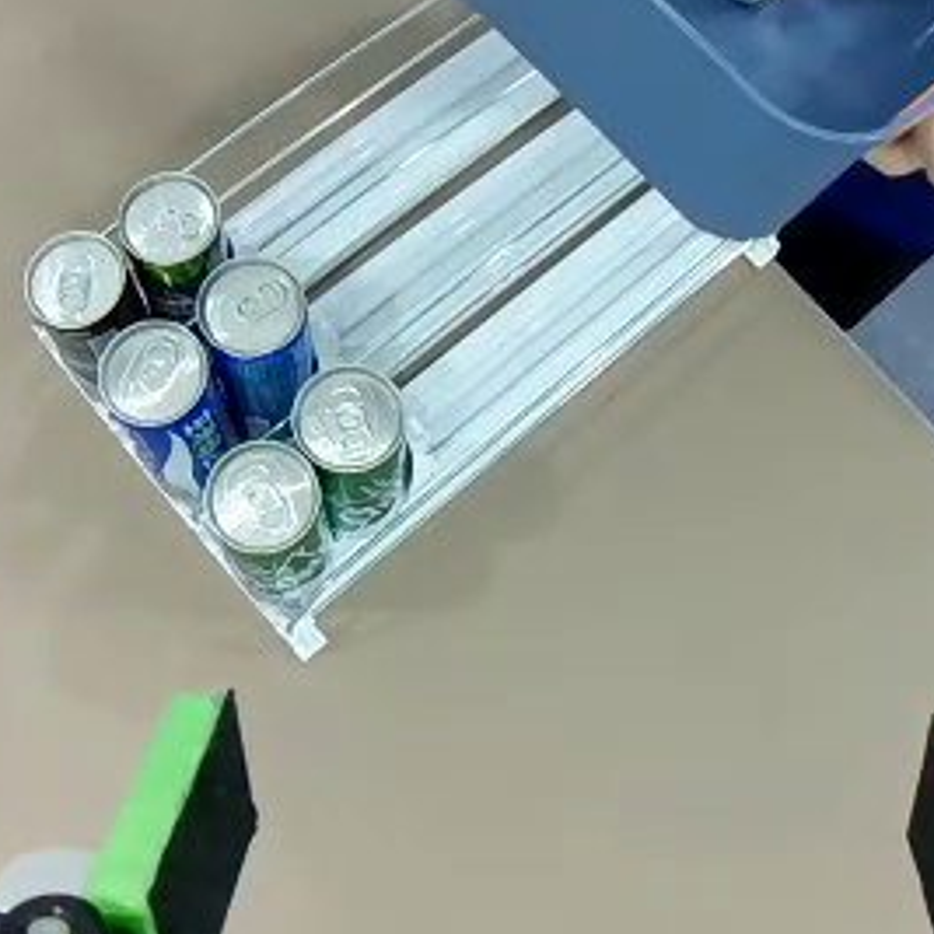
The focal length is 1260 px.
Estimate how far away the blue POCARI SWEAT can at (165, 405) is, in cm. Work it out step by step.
True size ≈ 4.6 cm
Edge pixels: (128, 432), (208, 375)
Apparent size = √((208 − 128)² + (432 − 375)²) = 98 px
Distance from the camera = focal length × true size ÷ apparent size = 1260 × 4.6 ÷ 98 = 59.1 cm
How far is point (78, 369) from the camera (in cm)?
65.1
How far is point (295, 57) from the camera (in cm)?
78.4
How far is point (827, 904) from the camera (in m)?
0.643
